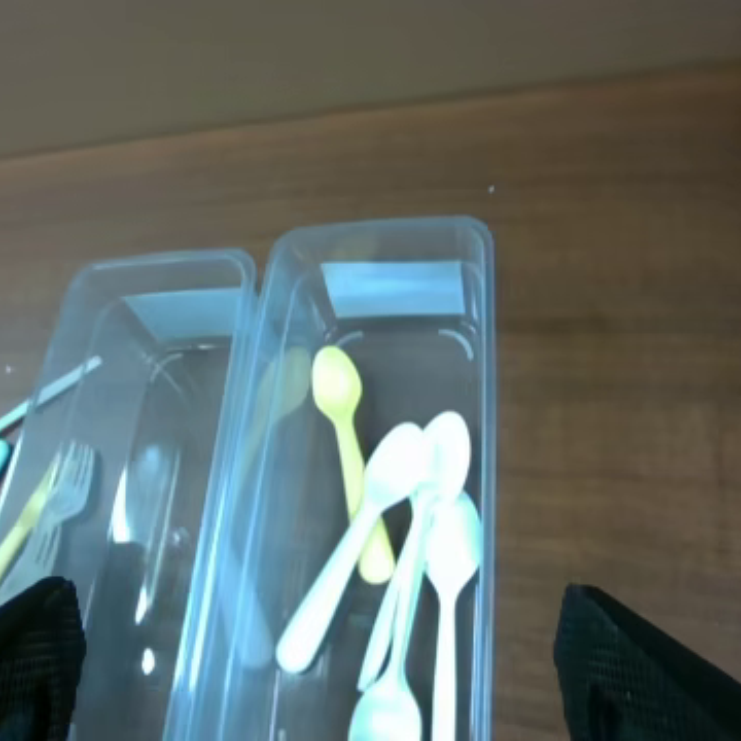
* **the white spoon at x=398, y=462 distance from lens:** 40 centimetres
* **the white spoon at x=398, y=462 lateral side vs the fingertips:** Right
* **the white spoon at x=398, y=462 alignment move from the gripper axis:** Right: 5 centimetres; down: 15 centimetres
